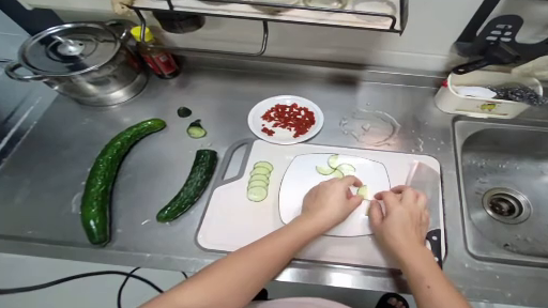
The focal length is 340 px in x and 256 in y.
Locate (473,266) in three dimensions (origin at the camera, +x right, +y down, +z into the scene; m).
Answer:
(0.315, 0.235, 0.513)

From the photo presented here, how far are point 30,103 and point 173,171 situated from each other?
38.1cm

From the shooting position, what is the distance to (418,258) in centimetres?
44.5

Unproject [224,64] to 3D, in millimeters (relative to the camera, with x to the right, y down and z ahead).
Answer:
(-112, -284, 811)

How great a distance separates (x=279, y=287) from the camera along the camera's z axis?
146.5 cm

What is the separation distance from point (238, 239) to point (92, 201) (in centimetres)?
25.2

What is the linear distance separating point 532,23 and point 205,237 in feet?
2.328

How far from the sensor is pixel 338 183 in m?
0.506

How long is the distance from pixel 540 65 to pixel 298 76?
0.469 metres

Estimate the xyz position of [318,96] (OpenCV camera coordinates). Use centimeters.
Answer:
(10.0, -16.7, 72.5)

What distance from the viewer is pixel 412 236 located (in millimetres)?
462

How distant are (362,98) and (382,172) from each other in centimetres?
23.5

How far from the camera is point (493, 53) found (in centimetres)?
49.6

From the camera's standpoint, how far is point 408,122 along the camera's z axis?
2.164 ft

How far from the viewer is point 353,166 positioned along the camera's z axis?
59.1 centimetres

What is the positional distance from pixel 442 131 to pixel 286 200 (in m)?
0.369

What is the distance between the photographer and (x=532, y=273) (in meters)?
0.498

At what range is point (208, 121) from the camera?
0.695m
